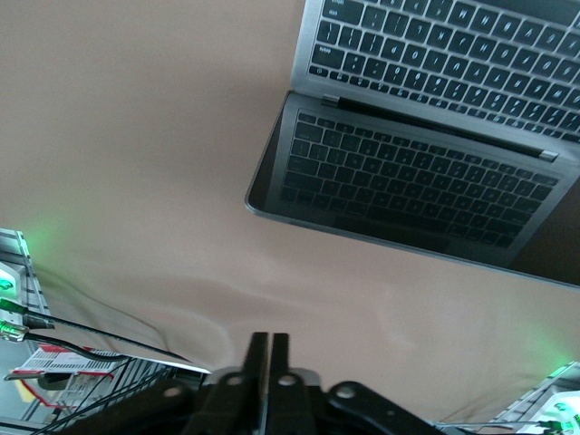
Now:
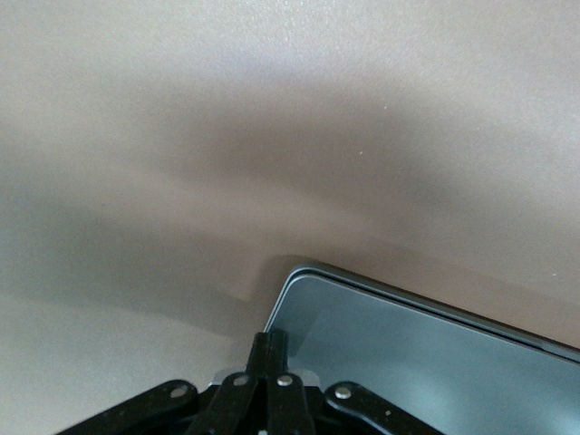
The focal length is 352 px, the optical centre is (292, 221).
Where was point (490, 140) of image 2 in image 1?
out of view
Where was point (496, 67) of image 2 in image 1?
out of view
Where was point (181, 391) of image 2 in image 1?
on the gripper
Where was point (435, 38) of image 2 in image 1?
out of view
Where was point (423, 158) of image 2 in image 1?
out of view
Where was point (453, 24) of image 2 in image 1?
out of view
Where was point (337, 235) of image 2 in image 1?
out of view
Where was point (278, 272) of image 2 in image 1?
out of view
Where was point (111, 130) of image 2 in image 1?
out of view
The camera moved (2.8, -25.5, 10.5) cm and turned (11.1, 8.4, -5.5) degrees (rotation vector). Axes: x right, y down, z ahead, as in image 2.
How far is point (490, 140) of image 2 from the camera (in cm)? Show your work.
Match in image 1: out of view, so can't triangulate
Depth by eye ≈ 13.4 cm
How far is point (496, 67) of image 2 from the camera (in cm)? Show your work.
Match in image 1: out of view, so can't triangulate
Depth by eye ≈ 12.3 cm
